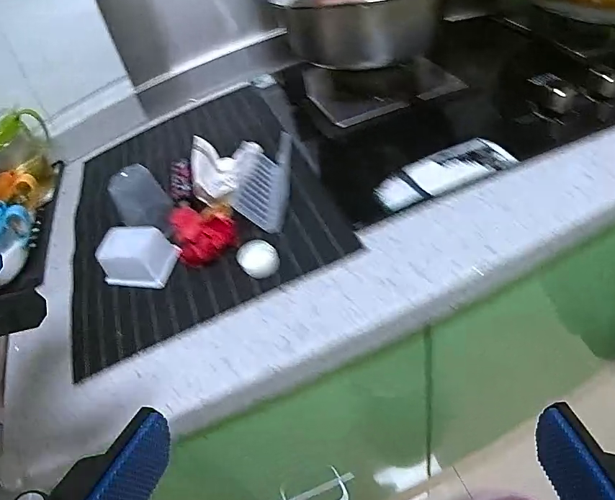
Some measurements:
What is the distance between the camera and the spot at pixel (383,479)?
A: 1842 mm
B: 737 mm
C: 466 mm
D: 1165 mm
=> B: 737 mm
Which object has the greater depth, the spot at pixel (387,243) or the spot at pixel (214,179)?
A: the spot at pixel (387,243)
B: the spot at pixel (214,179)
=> B: the spot at pixel (214,179)
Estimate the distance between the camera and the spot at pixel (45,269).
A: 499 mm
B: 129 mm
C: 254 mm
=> A: 499 mm
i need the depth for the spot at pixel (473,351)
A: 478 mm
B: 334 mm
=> A: 478 mm
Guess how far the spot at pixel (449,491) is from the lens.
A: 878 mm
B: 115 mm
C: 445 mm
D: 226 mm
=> A: 878 mm
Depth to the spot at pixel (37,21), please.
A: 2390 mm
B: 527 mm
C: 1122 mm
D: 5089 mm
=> B: 527 mm
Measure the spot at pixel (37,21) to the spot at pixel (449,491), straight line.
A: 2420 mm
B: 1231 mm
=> B: 1231 mm
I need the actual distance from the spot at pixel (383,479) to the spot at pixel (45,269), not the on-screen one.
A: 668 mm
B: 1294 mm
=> A: 668 mm
